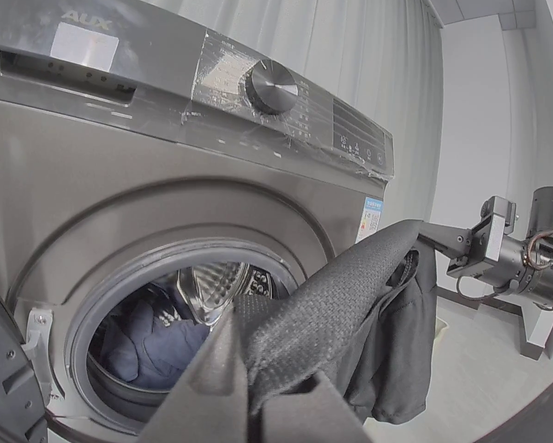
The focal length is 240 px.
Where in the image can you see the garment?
[350, 294]

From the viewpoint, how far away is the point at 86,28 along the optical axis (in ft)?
0.37

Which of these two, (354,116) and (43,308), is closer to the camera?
(43,308)

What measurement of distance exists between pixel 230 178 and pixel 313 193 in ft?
0.40

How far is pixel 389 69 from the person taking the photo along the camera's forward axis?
4.320 ft

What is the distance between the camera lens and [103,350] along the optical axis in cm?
40.2

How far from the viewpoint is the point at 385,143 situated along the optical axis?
0.39 m

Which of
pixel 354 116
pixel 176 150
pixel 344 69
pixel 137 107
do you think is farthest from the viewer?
pixel 344 69

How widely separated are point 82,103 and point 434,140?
261.2cm

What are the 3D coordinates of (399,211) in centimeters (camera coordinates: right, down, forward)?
(92.9, -5.1, 172.8)

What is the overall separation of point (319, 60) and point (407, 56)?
1135 millimetres

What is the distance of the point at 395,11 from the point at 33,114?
2.24 meters

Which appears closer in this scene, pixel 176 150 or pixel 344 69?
pixel 176 150

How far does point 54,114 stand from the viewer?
0.12 metres

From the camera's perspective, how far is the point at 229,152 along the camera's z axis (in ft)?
0.73

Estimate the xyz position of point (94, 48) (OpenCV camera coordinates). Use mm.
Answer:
(-139, -129, 120)

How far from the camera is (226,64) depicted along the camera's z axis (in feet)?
0.64

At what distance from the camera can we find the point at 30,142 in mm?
120
